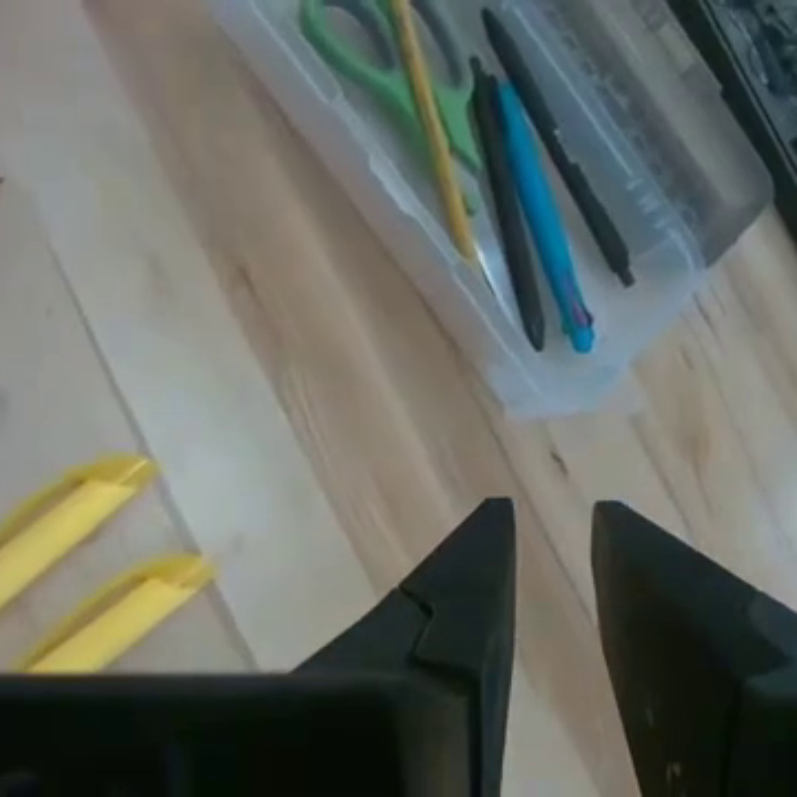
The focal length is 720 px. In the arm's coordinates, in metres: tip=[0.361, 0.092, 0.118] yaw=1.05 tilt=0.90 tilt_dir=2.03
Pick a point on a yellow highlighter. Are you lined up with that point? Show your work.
Yellow highlighter: at (133, 605)
Going straight down, the gripper lands at: (258, 596)
Error right in the image ≈ -0.036 m
Error up in the image ≈ -0.006 m
Image right, in the arm's axes = (cos(yaw), sin(yaw)) = (cos(1.05), sin(1.05)) = (0.498, 0.867)
Image up, in the arm's axes = (-sin(yaw), cos(yaw)) = (-0.867, 0.498)
Move = error right × image right + error up × image up = -0.036 × (0.498, 0.867) + (-0.006) × (-0.867, 0.498) = (-0.013, -0.034) m
Target = tip + move = (0.361, 0.092) + (-0.013, -0.034) = (0.348, 0.058) m
Length of the move = √((-0.013)² + (-0.034)²) = 0.036 m
Lined up (within 0.02 m)? 0.036 ≥ 0.02, so no
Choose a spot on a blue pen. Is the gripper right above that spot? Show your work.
Blue pen: at (532, 184)
Going straight down, the gripper lands at: (258, 596)
Error right in the image ≈ 0.099 m
Error up in the image ≈ 0.183 m
Image right, in the arm's axes = (cos(yaw), sin(yaw)) = (cos(1.05), sin(1.05)) = (0.498, 0.867)
Image up, in the arm's axes = (-sin(yaw), cos(yaw)) = (-0.867, 0.498)
Move = error right × image right + error up × image up = 0.099 × (0.498, 0.867) + 0.183 × (-0.867, 0.498) = (-0.109, 0.177) m
Target = tip + move = (0.361, 0.092) + (-0.109, 0.177) = (0.252, 0.269) m
Length of the move = √((-0.109)² + 0.177²) = 0.208 m
Lined up (within 0.02 m)? 0.208 ≥ 0.02, so no
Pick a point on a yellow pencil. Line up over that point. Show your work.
Yellow pencil: at (412, 58)
Going straight down, the gripper lands at: (258, 596)
Error right in the image ≈ 0.035 m
Error up in the image ≈ 0.217 m
Image right, in the arm's axes = (cos(yaw), sin(yaw)) = (cos(1.05), sin(1.05)) = (0.498, 0.867)
Image up, in the arm's axes = (-sin(yaw), cos(yaw)) = (-0.867, 0.498)
Move = error right × image right + error up × image up = 0.035 × (0.498, 0.867) + 0.217 × (-0.867, 0.498) = (-0.171, 0.138) m
Target = tip + move = (0.361, 0.092) + (-0.171, 0.138) = (0.190, 0.230) m
Length of the move = √((-0.171)² + 0.138²) = 0.220 m
Already lined up (within 0.02 m)? 0.220 ≥ 0.02, so no
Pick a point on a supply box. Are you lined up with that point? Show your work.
Supply box: at (654, 140)
Going straight down, the gripper lands at: (258, 596)
Error right in the image ≈ 0.208 m
Error up in the image ≈ 0.273 m
Image right, in the arm's axes = (cos(yaw), sin(yaw)) = (cos(1.05), sin(1.05)) = (0.498, 0.867)
Image up, in the arm's axes = (-sin(yaw), cos(yaw)) = (-0.867, 0.498)
Move = error right × image right + error up × image up = 0.208 × (0.498, 0.867) + 0.273 × (-0.867, 0.498) = (-0.133, 0.316) m
Target = tip + move = (0.361, 0.092) + (-0.133, 0.316) = (0.228, 0.408) m
Length of the move = √((-0.133)² + 0.316²) = 0.343 m
Lined up (within 0.02 m)? 0.343 ≥ 0.02, so no
